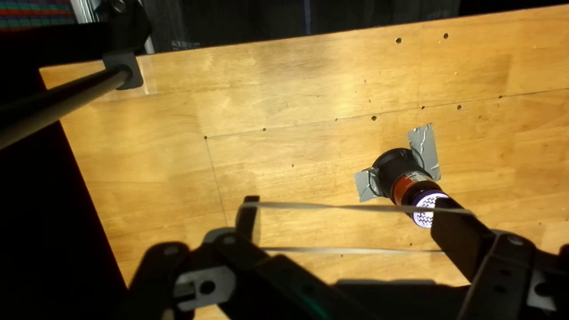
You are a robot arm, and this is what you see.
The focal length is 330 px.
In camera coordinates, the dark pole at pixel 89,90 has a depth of 378 millimetres.
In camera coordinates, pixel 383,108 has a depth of 580 millimetres.
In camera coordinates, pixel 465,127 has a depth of 613 millimetres.
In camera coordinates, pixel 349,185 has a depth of 639 millimetres.
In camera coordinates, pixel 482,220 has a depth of 711 millimetres.
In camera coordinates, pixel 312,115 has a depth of 571 millimetres.
